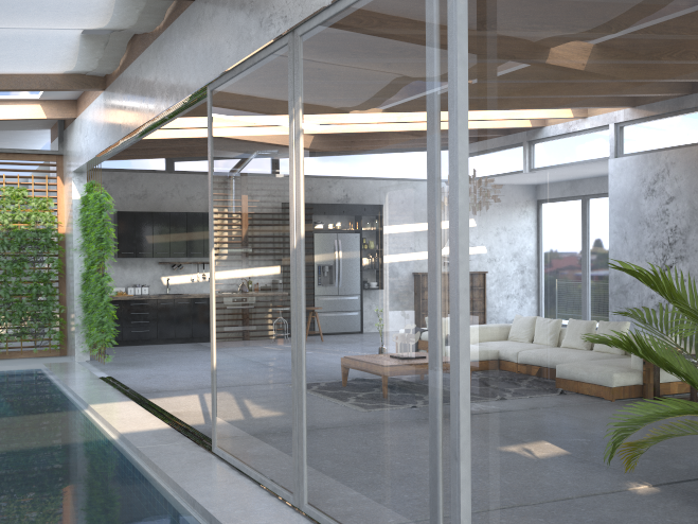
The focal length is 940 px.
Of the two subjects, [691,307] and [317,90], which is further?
[317,90]

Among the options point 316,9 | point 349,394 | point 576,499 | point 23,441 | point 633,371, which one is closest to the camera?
point 633,371

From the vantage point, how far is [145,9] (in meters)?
8.06

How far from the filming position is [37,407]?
979 cm

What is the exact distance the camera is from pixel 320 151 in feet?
16.5

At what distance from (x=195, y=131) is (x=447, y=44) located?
10.6 m

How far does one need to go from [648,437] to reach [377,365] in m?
1.76

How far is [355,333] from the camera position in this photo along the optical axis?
15.2 ft

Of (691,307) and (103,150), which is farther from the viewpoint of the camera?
(103,150)

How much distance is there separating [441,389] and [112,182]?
13631mm

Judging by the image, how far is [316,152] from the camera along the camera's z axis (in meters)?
5.08

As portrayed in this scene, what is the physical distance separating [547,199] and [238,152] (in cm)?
342

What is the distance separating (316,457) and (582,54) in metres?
2.84

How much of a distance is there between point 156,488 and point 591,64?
14.2 feet

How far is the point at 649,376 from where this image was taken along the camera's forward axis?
2.82m

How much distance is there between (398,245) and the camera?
13.7ft

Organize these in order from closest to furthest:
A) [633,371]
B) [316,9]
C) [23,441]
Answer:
[633,371] → [316,9] → [23,441]

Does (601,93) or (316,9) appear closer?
(601,93)

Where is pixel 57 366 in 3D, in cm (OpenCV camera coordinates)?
(-402, 144, 1311)

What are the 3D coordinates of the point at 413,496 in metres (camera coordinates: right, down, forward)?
(0.28, 1.02, 4.07)

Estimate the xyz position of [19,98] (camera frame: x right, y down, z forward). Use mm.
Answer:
(-4438, -2205, 12918)

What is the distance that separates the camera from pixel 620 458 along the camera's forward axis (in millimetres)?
2944

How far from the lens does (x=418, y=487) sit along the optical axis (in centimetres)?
403
